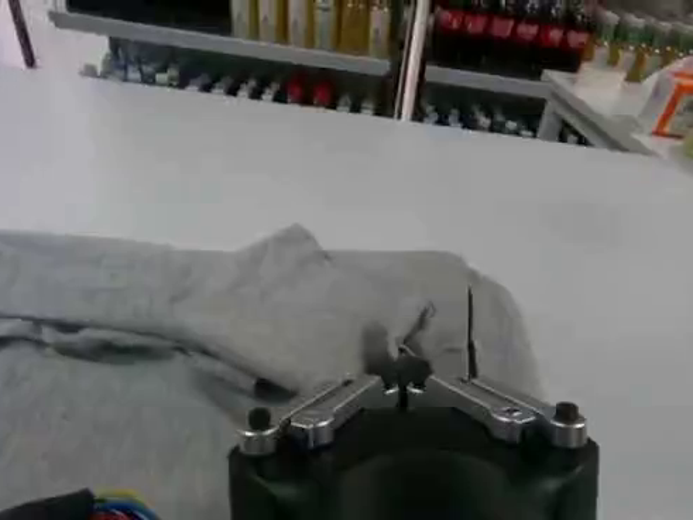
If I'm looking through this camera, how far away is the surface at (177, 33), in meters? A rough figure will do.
It's about 1.26 m away.
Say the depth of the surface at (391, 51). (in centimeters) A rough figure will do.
The depth is 126 cm.
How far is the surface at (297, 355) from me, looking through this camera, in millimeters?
Roughly 253 mm from the viewpoint.
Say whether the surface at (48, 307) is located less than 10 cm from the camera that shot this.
No
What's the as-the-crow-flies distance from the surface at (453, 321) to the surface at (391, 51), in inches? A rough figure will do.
Somewhere around 45 in.
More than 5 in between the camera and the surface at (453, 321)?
Yes
